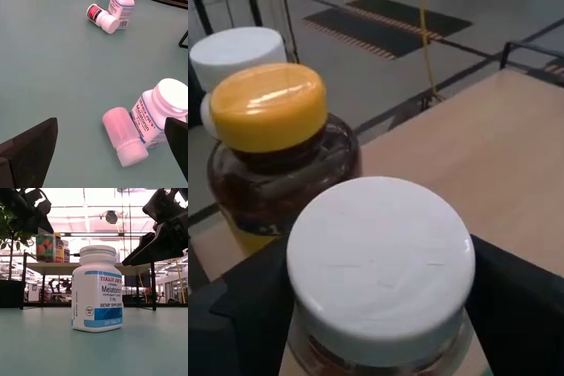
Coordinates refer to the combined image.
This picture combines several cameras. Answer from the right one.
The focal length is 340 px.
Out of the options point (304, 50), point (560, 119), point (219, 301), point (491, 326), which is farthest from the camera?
point (304, 50)

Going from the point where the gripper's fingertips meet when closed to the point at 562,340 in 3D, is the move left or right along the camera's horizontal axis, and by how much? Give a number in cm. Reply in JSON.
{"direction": "right", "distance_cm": 3.3}

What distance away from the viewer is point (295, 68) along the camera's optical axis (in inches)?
5.74

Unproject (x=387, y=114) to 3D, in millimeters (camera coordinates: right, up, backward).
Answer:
(62, 454, -2104)

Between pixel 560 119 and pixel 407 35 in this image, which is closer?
pixel 560 119

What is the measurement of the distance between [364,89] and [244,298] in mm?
2393

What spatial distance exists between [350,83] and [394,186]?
2.43 metres

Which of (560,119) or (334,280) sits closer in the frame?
(334,280)

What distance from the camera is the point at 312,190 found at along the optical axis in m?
0.14

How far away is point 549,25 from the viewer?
9.732 feet

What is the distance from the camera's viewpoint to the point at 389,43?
9.417 ft

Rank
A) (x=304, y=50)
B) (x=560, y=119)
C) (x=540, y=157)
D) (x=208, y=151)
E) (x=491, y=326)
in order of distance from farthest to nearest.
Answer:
(x=304, y=50)
(x=208, y=151)
(x=560, y=119)
(x=540, y=157)
(x=491, y=326)

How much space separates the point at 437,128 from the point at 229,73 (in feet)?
0.71

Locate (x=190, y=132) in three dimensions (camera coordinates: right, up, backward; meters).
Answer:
(-1.214, 0.366, -2.108)

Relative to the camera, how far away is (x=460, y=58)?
261.7cm

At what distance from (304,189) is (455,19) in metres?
3.50

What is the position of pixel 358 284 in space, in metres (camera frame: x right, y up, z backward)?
(-0.004, -0.023, -0.079)

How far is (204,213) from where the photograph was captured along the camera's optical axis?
159.6cm

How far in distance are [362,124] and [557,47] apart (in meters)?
1.70

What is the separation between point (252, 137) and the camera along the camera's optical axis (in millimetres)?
126

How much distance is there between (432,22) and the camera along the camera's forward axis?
316.0 centimetres

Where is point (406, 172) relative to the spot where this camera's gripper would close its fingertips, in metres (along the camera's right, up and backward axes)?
(0.025, 0.034, -0.179)

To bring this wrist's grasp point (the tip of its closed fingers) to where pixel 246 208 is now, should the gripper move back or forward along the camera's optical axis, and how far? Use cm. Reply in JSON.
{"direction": "forward", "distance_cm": 3.2}

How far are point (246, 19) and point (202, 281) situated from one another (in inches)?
134.81

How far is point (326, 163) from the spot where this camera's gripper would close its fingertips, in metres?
0.05

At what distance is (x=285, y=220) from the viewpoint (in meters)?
0.14

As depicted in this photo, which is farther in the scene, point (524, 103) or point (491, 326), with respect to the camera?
point (524, 103)
